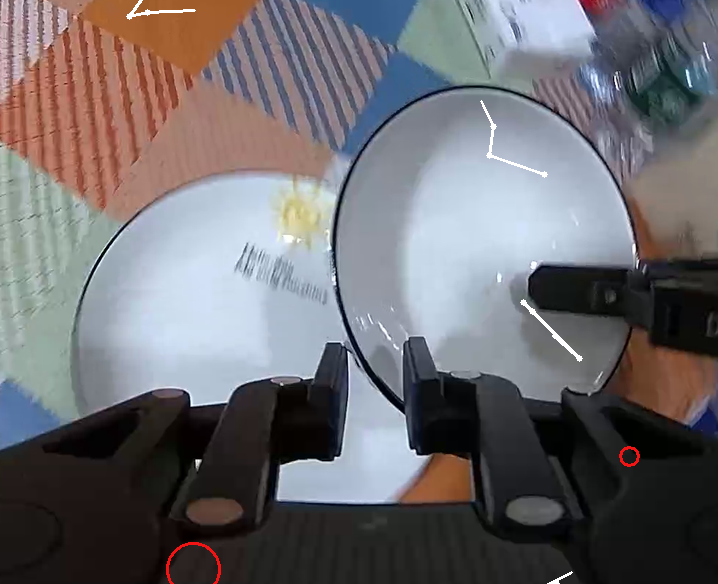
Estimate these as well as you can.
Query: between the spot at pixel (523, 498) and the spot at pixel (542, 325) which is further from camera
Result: the spot at pixel (542, 325)
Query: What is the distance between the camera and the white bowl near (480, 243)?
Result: 7.8 in
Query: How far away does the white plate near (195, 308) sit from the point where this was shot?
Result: 11.8 in
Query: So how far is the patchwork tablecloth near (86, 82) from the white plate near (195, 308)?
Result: 7.8 in
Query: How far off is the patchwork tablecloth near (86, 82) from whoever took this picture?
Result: 13.5 in
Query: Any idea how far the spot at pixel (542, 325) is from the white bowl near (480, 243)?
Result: 1.6 in
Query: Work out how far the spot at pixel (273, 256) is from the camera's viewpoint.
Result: 12.6 in
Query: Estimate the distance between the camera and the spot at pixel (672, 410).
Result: 15.4 in
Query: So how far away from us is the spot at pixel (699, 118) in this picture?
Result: 14.5 in
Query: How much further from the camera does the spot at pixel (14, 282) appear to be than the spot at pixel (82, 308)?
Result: 1.6 in
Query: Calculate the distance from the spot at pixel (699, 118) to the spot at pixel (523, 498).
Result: 17.0 in
